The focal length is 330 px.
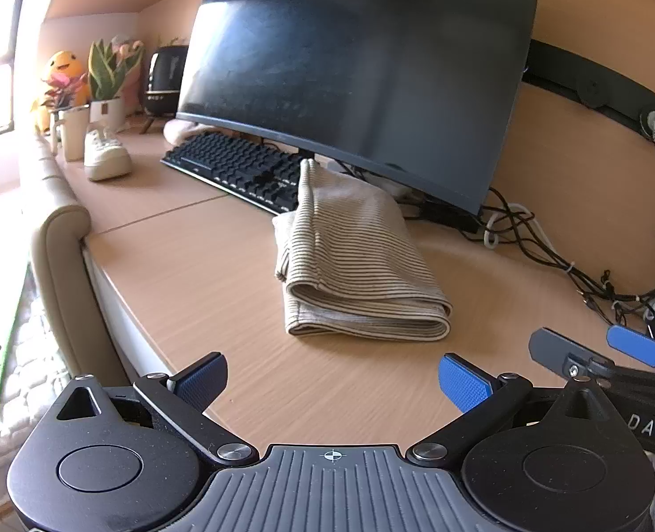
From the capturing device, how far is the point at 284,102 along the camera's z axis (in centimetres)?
49.5

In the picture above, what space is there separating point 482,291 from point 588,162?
308 millimetres

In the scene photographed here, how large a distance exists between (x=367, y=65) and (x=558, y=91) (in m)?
0.316

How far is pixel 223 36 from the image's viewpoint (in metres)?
0.534

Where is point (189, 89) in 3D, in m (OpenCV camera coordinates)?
(-0.310, -0.398, 0.631)

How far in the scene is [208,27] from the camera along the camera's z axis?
55.3cm

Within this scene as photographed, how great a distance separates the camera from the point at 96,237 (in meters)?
0.352

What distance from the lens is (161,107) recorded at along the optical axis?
33.06 inches

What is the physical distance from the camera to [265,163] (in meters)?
0.519

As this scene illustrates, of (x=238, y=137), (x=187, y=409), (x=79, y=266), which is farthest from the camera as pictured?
(x=238, y=137)

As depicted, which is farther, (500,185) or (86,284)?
(500,185)

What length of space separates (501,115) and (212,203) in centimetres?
41.0

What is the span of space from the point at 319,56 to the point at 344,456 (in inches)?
20.32

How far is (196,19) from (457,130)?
2.124 ft

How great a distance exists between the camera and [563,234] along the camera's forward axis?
0.471 m

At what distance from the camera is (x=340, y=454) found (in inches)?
2.38

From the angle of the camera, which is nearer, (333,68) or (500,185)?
(333,68)

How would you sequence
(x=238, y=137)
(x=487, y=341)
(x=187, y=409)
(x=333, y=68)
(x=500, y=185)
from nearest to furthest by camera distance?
(x=187, y=409) → (x=487, y=341) → (x=333, y=68) → (x=500, y=185) → (x=238, y=137)

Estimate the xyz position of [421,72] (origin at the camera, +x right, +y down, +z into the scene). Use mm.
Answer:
(117, -244, 359)

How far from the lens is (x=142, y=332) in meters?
0.251

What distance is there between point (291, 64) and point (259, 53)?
8.8 cm

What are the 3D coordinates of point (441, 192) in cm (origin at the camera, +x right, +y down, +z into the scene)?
(14.0, -9.1, 38.9)

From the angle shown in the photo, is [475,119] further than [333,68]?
No
